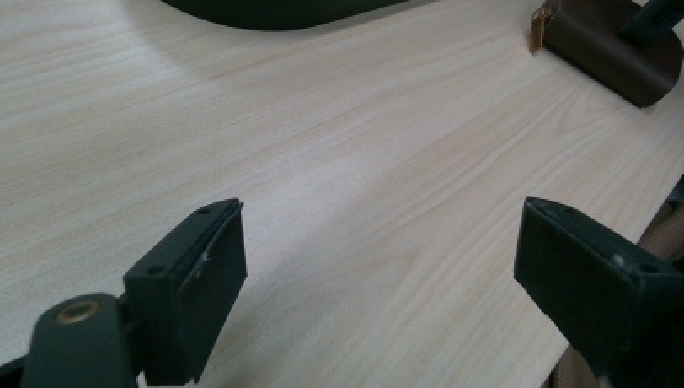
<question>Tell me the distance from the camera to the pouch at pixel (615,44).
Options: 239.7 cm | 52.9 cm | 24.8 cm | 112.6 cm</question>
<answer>24.8 cm</answer>
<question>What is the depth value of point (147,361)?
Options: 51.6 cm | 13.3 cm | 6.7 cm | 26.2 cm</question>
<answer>6.7 cm</answer>
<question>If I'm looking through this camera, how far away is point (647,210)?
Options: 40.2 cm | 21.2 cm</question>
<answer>21.2 cm</answer>
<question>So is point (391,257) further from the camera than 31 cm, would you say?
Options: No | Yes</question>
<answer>No</answer>
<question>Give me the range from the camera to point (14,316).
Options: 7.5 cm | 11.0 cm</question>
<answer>11.0 cm</answer>
